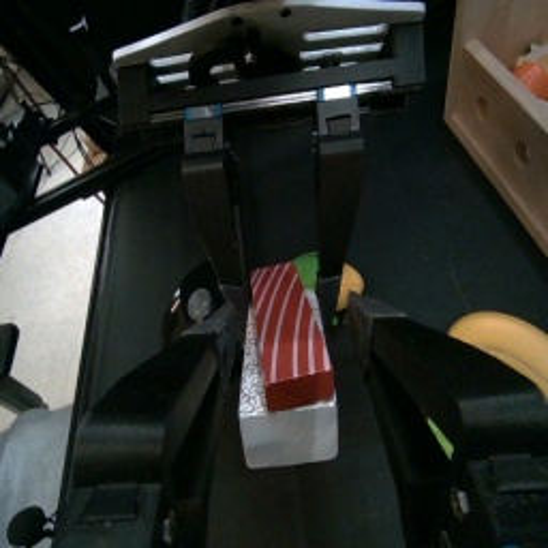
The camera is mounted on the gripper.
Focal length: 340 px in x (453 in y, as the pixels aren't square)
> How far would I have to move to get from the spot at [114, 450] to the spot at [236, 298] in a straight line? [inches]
About 4.4 inches.
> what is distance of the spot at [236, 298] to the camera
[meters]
About 0.179 meters.
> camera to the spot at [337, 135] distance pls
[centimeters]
About 14.7 centimeters.
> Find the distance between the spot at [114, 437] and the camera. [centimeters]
About 7.1 centimeters.
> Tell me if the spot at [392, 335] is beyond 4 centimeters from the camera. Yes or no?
Yes.
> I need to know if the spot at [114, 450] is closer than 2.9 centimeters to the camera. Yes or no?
No.
